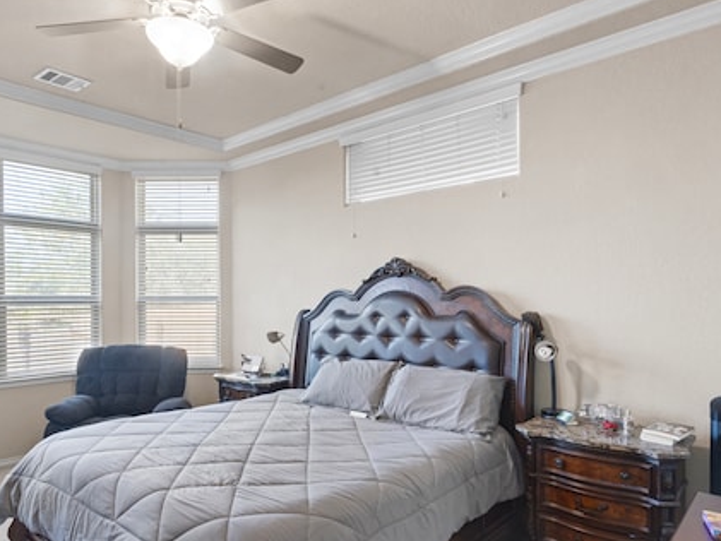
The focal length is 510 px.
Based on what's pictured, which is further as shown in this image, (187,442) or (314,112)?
(314,112)

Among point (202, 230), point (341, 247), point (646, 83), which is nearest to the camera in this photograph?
point (646, 83)

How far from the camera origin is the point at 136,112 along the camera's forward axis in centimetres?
406

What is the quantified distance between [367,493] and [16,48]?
10.6ft

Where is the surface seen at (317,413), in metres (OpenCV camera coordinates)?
(-0.28, 0.93, 3.23)

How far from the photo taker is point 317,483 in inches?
78.7

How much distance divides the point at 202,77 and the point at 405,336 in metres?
2.27

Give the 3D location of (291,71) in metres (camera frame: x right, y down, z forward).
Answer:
(-0.35, -0.99, 2.58)

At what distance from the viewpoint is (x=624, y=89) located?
3026 millimetres

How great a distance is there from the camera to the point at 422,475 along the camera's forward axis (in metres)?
2.25

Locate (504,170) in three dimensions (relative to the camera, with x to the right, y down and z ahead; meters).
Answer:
(0.93, -0.65, 3.47)

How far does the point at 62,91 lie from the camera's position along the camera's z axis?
11.9 feet

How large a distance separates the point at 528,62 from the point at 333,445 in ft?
8.41

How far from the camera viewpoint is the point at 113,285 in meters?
5.05

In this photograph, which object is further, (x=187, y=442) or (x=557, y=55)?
(x=557, y=55)

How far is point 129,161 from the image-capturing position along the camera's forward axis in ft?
16.8

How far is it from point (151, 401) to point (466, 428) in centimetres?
291

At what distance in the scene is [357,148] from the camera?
14.0 ft

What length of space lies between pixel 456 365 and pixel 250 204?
2773 millimetres

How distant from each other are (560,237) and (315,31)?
1876 millimetres

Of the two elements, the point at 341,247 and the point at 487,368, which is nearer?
the point at 487,368

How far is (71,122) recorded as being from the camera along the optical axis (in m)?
3.97

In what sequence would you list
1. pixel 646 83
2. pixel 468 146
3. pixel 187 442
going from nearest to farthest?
pixel 187 442
pixel 646 83
pixel 468 146
